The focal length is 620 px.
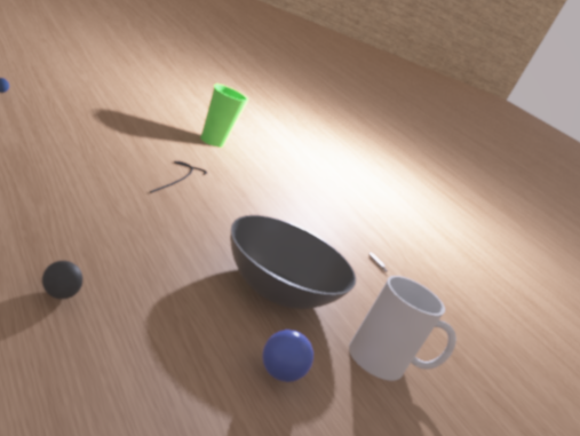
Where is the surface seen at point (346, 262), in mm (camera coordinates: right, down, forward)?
(81, 64, 892)

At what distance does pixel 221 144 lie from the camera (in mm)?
1284

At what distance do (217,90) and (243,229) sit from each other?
44.7 centimetres

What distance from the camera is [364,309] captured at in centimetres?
92.4

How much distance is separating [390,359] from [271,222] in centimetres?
27.4

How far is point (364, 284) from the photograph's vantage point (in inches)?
39.46

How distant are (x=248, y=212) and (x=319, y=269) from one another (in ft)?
0.67

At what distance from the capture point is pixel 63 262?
0.64 meters

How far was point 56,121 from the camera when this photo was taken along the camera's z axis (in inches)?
41.22

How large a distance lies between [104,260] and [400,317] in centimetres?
36.5

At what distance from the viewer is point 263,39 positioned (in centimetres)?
280.5

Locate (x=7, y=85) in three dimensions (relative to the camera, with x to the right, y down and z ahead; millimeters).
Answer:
(-474, -222, 1046)

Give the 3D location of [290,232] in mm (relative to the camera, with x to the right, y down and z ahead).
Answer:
(0, 22, 929)

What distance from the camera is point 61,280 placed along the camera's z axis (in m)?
0.62

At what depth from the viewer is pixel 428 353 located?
35.03 inches

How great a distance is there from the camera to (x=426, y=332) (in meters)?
0.76

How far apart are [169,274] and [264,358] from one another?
0.614 ft
